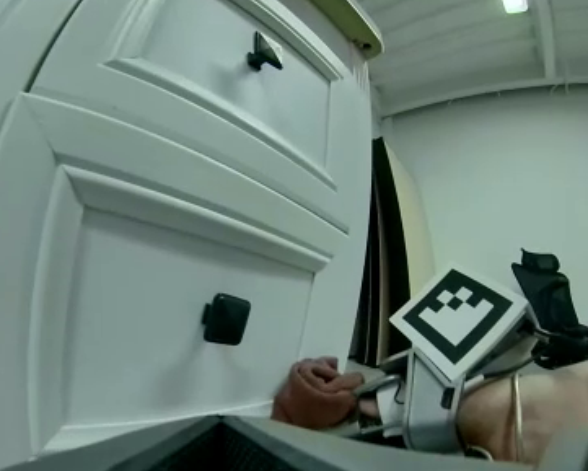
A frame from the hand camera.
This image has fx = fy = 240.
distance camera to the cloth at (x=311, y=393) (m)	0.166
distance camera to pixel (x=367, y=341) (m)	1.686
distance camera to the drawer fronts at (x=149, y=300) (m)	0.116
distance camera to pixel (x=121, y=383) (m)	0.095
distance camera to pixel (x=337, y=432) (m)	0.148
distance camera to pixel (x=316, y=121) (m)	0.264
